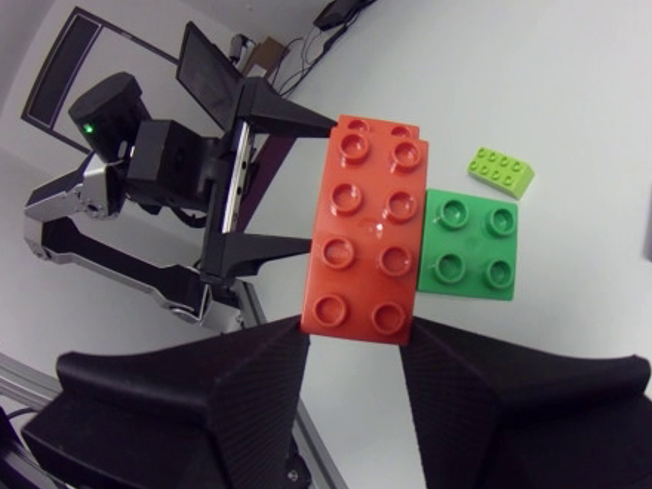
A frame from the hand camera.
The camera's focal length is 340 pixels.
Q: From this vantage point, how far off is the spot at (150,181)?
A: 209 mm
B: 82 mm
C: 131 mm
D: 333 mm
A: A: 209 mm
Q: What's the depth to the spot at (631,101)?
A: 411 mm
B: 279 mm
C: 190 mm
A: C: 190 mm
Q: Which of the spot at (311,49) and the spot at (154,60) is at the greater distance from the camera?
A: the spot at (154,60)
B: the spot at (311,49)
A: A: the spot at (154,60)
